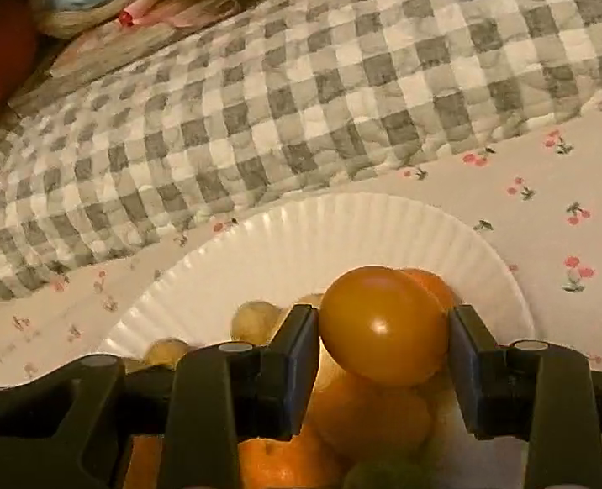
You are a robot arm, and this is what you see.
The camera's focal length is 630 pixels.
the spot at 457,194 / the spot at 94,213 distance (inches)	9.4
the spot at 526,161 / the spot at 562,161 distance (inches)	0.7
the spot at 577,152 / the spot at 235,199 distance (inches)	7.8
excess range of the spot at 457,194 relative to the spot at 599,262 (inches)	2.4
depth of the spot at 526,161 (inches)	11.6
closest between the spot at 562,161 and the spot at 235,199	spot at 562,161
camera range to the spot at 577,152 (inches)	11.1
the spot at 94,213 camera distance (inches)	15.9
